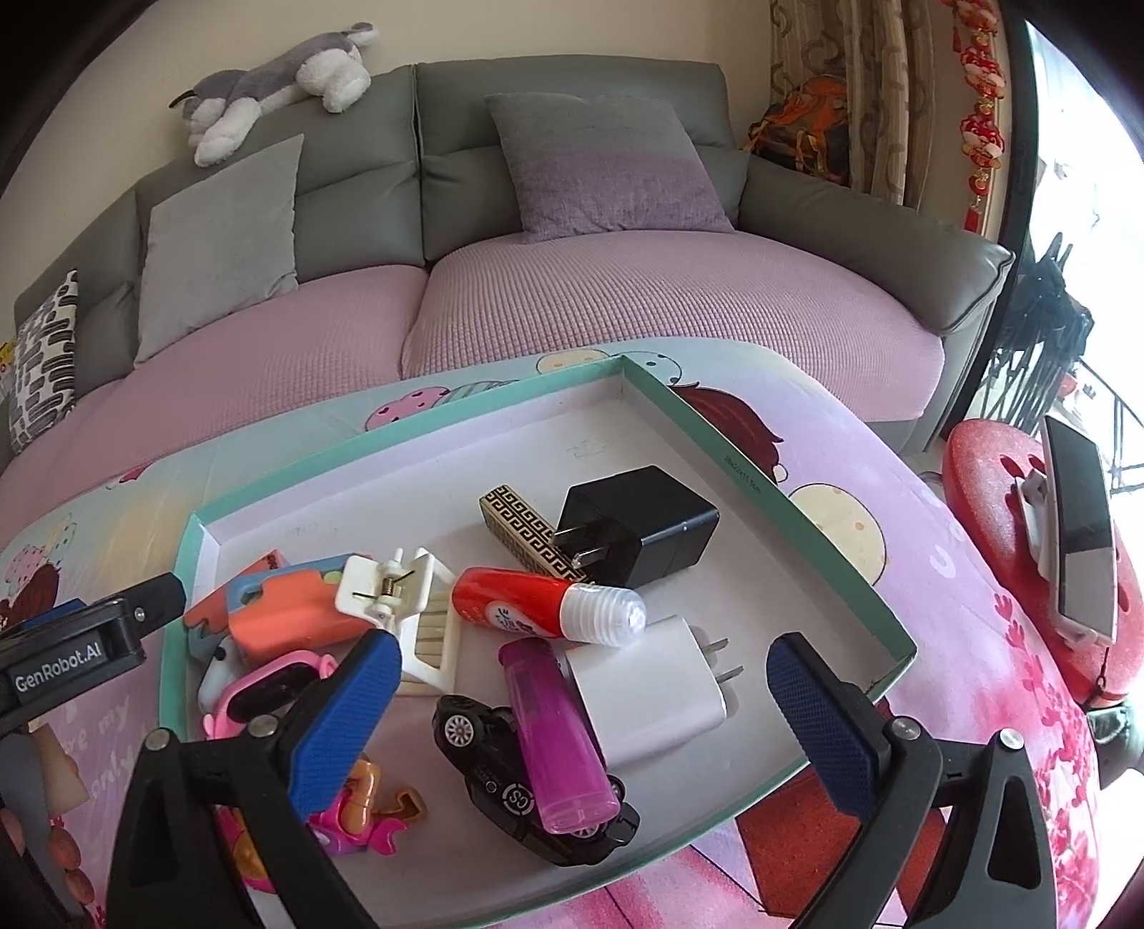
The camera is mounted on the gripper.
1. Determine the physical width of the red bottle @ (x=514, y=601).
20 mm
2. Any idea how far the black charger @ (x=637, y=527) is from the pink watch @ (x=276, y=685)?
142 mm
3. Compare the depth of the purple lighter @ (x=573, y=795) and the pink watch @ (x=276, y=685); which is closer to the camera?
the purple lighter
